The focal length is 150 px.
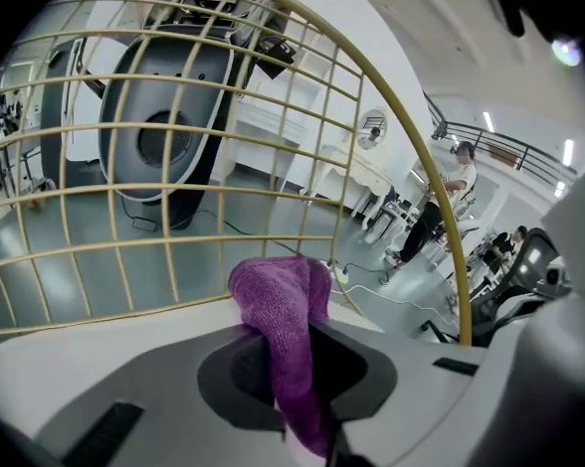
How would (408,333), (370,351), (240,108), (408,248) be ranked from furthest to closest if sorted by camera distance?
(408,248), (240,108), (408,333), (370,351)

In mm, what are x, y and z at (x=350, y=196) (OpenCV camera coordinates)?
(911, -592, 2253)

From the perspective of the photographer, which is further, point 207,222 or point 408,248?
point 408,248

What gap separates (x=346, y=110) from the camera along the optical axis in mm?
1481

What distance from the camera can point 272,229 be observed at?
3.574 feet

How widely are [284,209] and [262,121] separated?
816 millimetres

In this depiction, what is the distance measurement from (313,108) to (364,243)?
5.476ft

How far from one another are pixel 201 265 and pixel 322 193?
197.1cm

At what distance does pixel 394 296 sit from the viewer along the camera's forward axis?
1.068 metres

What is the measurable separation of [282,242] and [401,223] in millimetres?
2041

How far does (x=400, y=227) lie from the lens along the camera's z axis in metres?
2.064

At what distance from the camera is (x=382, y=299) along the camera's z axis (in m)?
0.972

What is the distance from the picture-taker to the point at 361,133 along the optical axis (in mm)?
1681

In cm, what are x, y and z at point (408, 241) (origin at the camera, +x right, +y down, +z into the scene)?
(133.7, 8.3, 148.7)

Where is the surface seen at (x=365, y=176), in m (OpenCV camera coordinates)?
(0.879, -0.699, 1.666)

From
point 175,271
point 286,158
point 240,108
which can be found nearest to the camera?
point 175,271

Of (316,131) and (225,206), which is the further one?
(316,131)

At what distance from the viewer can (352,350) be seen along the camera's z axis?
6.3 centimetres

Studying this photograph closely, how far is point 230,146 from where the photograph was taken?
1.228m

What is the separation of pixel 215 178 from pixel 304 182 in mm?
1194

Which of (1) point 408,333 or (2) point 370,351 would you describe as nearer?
(2) point 370,351

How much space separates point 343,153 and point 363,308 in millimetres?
1496

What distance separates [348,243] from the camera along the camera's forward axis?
4.849ft
